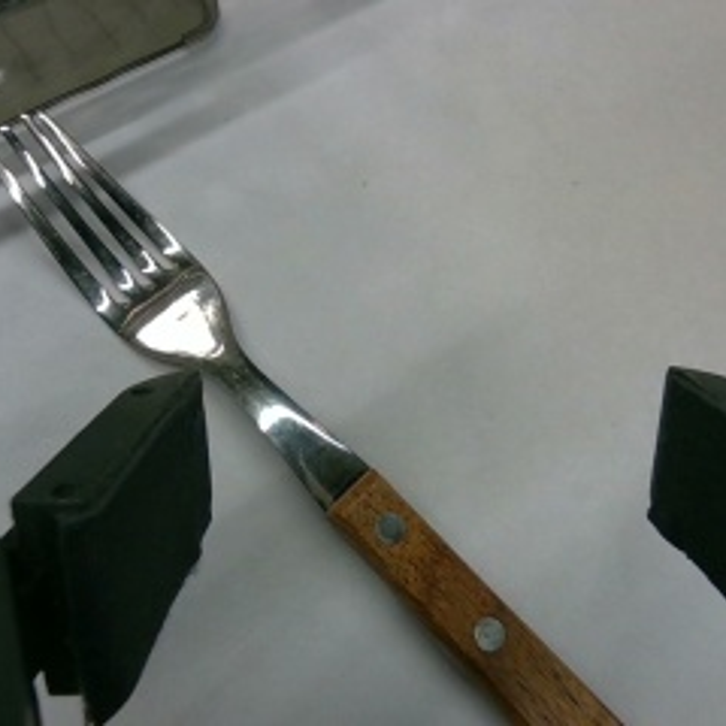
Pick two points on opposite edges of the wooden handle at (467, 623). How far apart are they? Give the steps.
Real size ≈ 1.2 cm
Opposite edges: (447, 643), (495, 596)
Apparent size = sqrt((495 - 447)^2 + (643 - 596)^2) = 67 px
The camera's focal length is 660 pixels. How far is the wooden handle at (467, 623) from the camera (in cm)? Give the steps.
Distance = focal length * real size / apparent size = 660 * 1.2 / 67 = 11.8 cm
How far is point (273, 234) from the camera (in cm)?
15.5
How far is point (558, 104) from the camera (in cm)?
18.1
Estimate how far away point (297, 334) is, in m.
0.15
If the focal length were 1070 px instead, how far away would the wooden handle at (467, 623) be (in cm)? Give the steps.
Distance = focal length * real size / apparent size = 1070 * 1.2 / 67 = 19.2 cm
